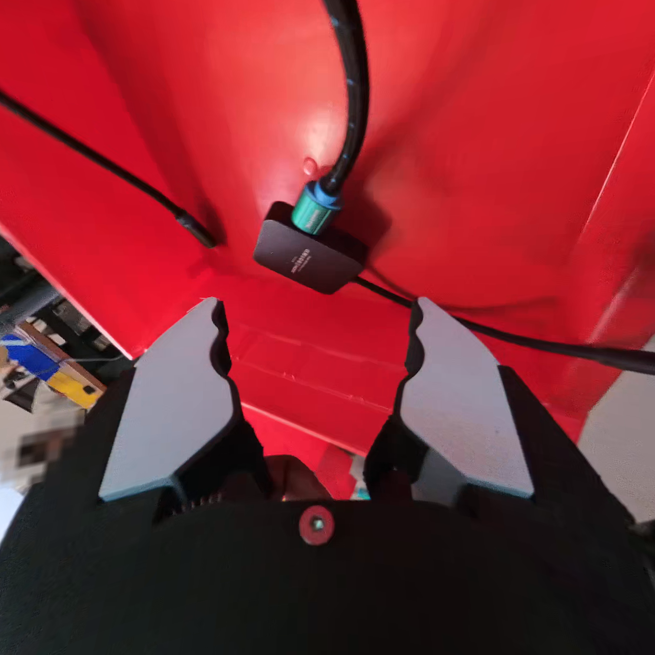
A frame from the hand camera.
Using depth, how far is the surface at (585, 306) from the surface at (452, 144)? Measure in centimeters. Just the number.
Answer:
8.6
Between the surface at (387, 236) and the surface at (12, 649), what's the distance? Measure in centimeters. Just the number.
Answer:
18.2
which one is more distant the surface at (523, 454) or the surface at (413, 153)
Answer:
surface at (413, 153)
